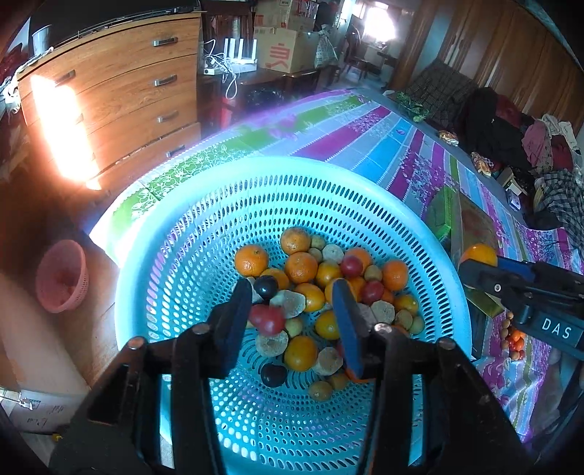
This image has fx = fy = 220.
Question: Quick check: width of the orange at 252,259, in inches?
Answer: It's about 1.6 in across.

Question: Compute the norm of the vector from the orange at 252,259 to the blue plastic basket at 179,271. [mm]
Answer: Looks like 86 mm.

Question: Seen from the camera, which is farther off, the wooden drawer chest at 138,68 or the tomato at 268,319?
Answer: The wooden drawer chest is deeper.

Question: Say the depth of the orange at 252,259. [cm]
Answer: The orange at 252,259 sits about 25.3 cm away.

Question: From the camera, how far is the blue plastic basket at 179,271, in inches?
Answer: 7.7 in from the camera.

